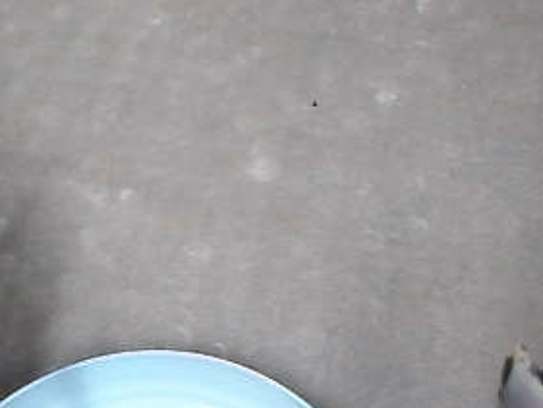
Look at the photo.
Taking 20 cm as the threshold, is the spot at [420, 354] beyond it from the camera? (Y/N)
Y

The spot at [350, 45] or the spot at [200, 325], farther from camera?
spot at [350, 45]

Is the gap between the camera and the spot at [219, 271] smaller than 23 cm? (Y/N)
N

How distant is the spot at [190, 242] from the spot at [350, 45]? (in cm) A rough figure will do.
17

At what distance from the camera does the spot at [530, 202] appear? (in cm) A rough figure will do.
46

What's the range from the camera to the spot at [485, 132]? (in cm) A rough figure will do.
49

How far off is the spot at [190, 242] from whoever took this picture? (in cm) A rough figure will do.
44

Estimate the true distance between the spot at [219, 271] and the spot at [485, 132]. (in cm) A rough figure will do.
17

